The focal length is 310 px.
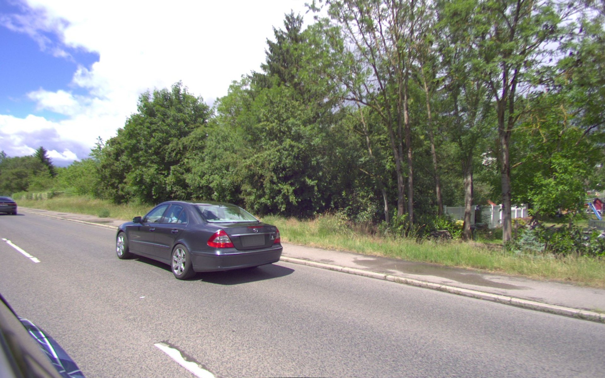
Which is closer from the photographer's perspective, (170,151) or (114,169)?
(170,151)

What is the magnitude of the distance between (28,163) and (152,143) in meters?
80.2

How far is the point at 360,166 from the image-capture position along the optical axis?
15807mm

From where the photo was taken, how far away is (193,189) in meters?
23.8

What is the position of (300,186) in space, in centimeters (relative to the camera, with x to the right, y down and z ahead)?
(15, -9, 1684)

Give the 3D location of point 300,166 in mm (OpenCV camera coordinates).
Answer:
(114, -1042, 15912)

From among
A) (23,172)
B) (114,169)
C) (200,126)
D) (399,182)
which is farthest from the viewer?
(23,172)

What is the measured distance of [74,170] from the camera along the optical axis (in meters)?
62.5

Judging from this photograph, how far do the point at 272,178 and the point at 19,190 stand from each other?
292 feet

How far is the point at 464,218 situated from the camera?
695 inches

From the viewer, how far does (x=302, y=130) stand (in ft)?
50.3

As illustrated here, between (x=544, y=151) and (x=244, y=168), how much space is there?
17418 millimetres

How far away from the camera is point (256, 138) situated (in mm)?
19502

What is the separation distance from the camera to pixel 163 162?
76.5 ft

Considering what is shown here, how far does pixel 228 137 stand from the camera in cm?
2303

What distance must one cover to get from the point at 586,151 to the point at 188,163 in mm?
23884

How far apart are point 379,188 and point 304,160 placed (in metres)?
3.85

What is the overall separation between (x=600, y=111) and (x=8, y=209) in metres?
39.6

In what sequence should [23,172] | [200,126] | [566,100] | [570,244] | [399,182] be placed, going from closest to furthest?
[570,244], [399,182], [566,100], [200,126], [23,172]

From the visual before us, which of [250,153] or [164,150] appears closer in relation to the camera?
[250,153]

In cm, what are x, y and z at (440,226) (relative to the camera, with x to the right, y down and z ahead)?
(780, 207, 1721)

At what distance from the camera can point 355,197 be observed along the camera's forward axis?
16.0 meters

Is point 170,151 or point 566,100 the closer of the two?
point 566,100
